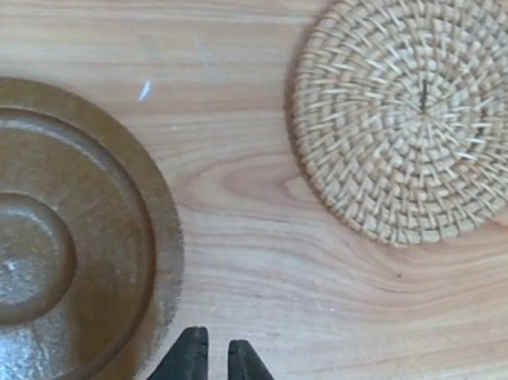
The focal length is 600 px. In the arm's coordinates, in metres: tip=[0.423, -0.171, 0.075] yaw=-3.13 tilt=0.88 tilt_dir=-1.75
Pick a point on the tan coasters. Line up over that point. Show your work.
Tan coasters: at (417, 105)
Where the gripper would land: (179, 326)
Gap right in the picture ≈ 0.086 m
Gap up in the picture ≈ 0.082 m
Picture right, in the arm's axes = (cos(yaw), sin(yaw)) = (cos(-3.13), sin(-3.13)) = (-1.000, -0.012)
Picture up, in the arm's axes = (-sin(yaw), cos(yaw)) = (0.012, -1.000)
Move = gap right * picture right + gap up * picture up = 0.086 * (-1.000, -0.012) + 0.082 * (0.012, -1.000) = (-0.085, -0.083) m
Goal = tip + move = (0.423, -0.171) + (-0.085, -0.083) = (0.338, -0.254) m
Length of the move = sqrt((-0.085)^2 + (-0.083)^2) = 0.119 m
Lined up to begin with (within 0.02 m)? 0.119 >= 0.02, so no
